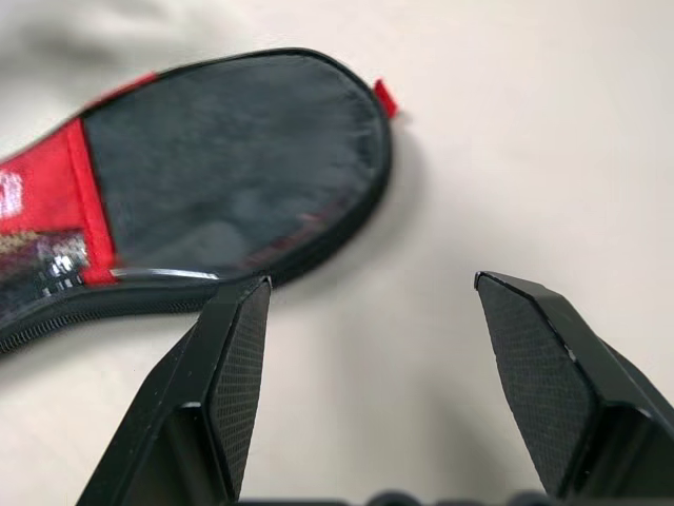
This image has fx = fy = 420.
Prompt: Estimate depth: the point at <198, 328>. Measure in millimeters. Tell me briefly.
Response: The depth of the point at <198, 328> is 72 millimeters.

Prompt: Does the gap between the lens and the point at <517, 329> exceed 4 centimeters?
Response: yes

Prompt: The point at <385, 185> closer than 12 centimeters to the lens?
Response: no

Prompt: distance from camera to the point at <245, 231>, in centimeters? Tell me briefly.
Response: From where the picture was taken, the point at <245, 231> is about 19.2 centimeters away.

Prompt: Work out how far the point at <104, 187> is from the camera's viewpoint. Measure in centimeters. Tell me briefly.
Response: From the viewpoint of this photo, the point at <104, 187> is 20.6 centimeters away.

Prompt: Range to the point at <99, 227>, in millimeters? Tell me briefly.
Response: The camera sees the point at <99, 227> at a depth of 190 millimeters.

